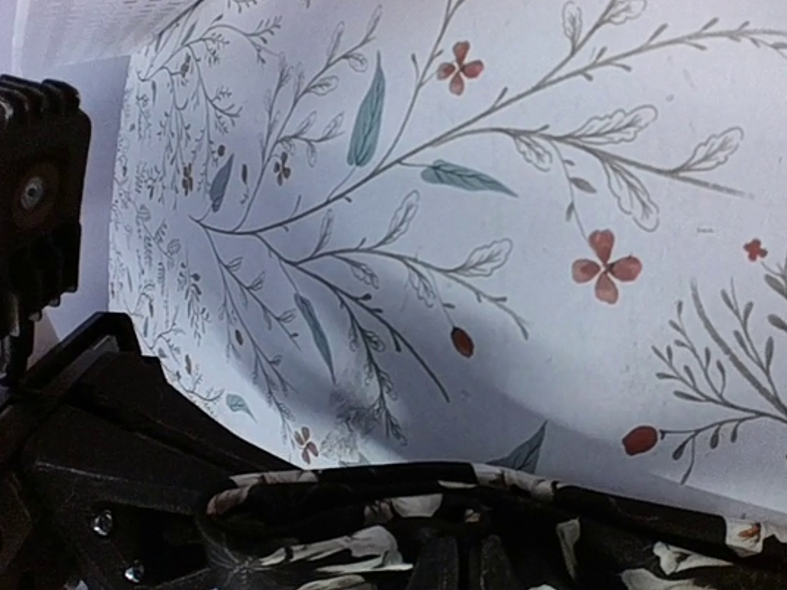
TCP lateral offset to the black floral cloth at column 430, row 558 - left by 0.6 cm
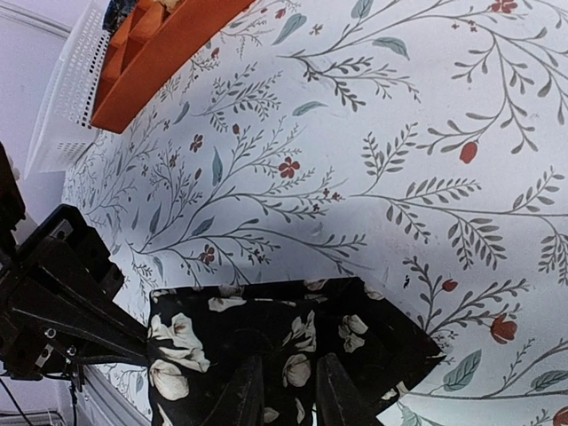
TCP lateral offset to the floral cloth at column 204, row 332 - left by 2.8 cm
